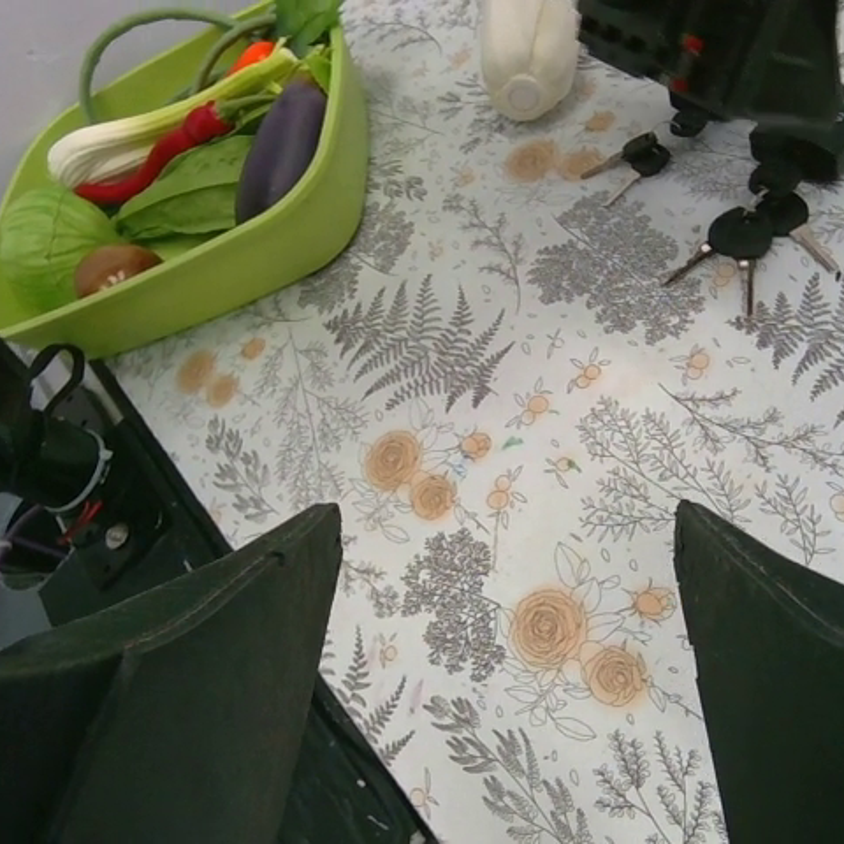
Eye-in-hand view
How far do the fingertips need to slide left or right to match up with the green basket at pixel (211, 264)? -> Left by 209 millimeters
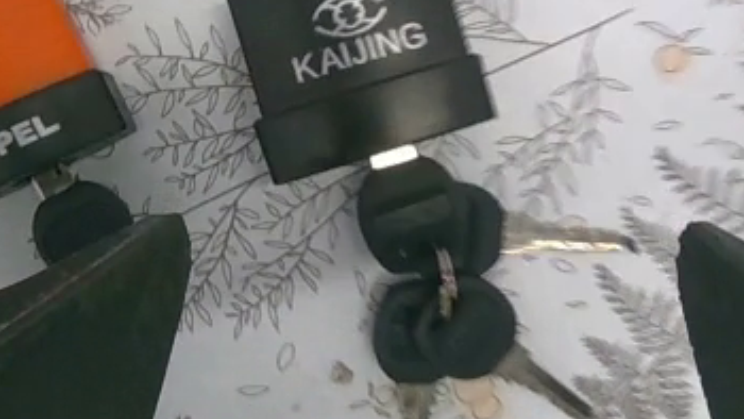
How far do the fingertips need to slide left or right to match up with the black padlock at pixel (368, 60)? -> Left by 15 millimeters
